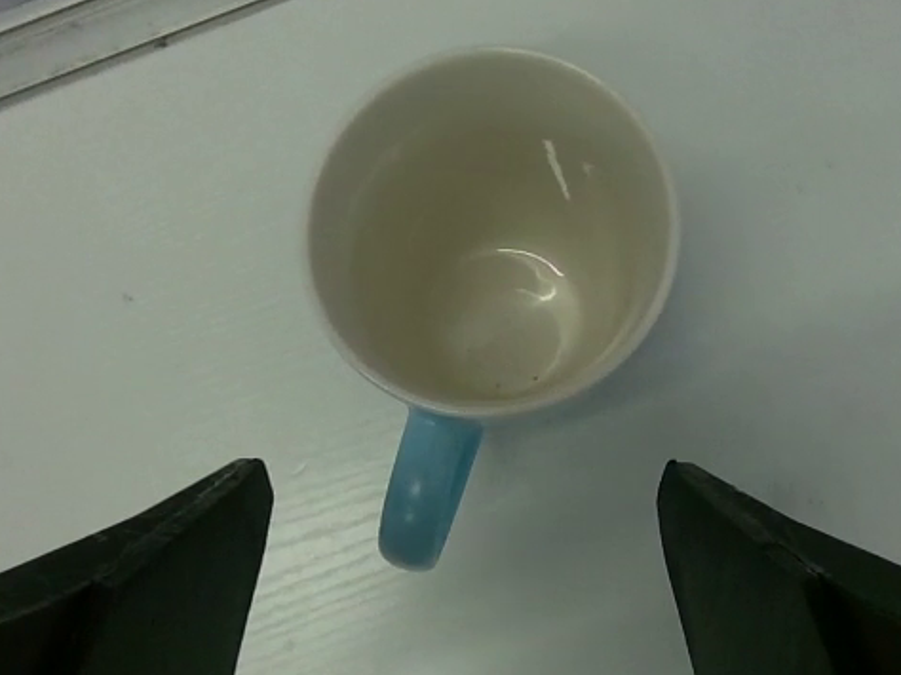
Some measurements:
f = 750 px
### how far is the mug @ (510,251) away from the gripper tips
approx 12.9 cm

